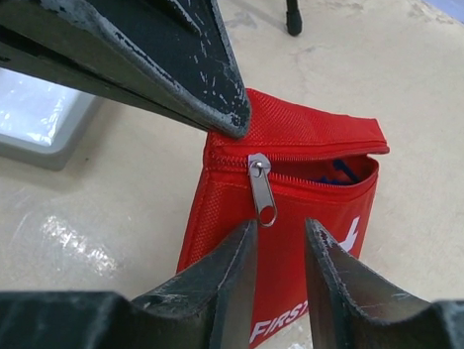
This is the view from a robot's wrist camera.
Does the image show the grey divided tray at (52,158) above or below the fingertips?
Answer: In the image, the grey divided tray at (52,158) is above the fingertips.
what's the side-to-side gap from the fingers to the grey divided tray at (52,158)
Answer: The left-right offset of the grey divided tray at (52,158) with respect to the end effector is 16.9cm to the left.
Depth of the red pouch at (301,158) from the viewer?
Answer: The distance from the camera to the red pouch at (301,158) comes out to 15.7cm.
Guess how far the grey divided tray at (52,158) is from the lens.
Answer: Seen from the camera, the grey divided tray at (52,158) lies at a depth of 28.7cm.
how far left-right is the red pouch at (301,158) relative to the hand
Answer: The left/right gap between the gripper fingers and the red pouch at (301,158) measures 0.9cm to the right.
